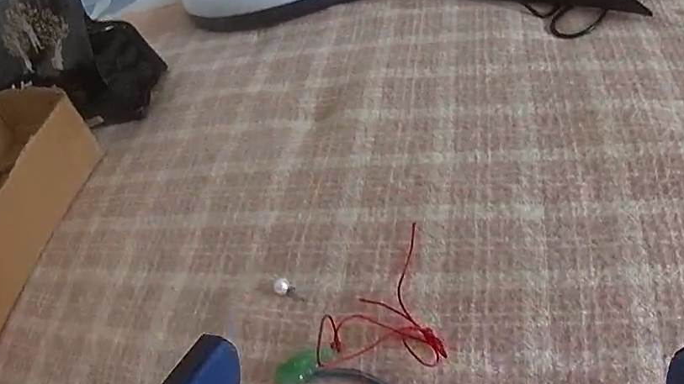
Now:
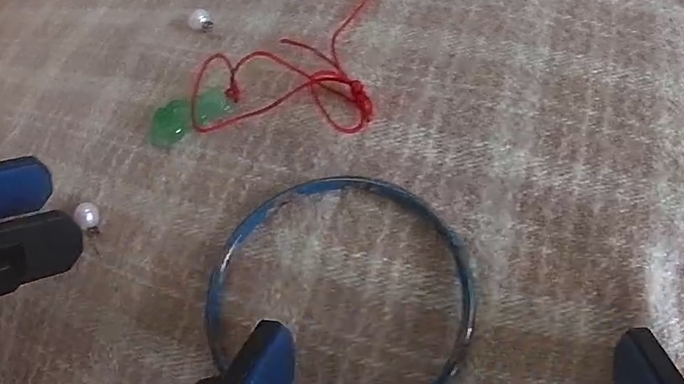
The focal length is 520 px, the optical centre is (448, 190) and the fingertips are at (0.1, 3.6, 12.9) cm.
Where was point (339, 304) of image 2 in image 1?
out of view
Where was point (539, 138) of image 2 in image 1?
[555, 340]
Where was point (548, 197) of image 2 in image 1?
[570, 378]
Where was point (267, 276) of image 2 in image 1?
out of view
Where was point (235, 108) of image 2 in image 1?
[338, 355]
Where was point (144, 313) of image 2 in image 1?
out of view
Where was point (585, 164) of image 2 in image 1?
[589, 349]
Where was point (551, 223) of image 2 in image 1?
out of view
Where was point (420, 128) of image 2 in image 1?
[477, 352]
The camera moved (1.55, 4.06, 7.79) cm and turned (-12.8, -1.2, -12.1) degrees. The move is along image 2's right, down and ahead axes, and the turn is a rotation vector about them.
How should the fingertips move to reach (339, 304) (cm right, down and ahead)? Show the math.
In image 1: out of view, so can't triangulate
Depth: about 13.0 cm
Right of the camera: about -2.8 cm
Down from the camera: about 3.0 cm
Offset = (right, down, depth) - fingertips = (-2.8, 3.0, 13.0) - (0.1, 3.6, 12.9) = (-2.9, -0.6, 0.1) cm
Between the fingers? maybe
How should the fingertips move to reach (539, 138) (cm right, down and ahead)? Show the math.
In image 1: (555, 340)
Lens distortion: too large to triangulate
Depth: about 15.0 cm
Right of the camera = (x - centre x) * depth / focal length = (539 - 448) * 15.0 / 520 = 2.6 cm
Down from the camera = (y - centre y) * depth / focal length = (138 - 190) * 15.0 / 520 = -1.5 cm
Offset = (right, down, depth) - fingertips = (2.6, -1.5, 15.0) - (0.1, 3.6, 12.9) = (2.5, -5.1, 2.1) cm
Between the fingers? no
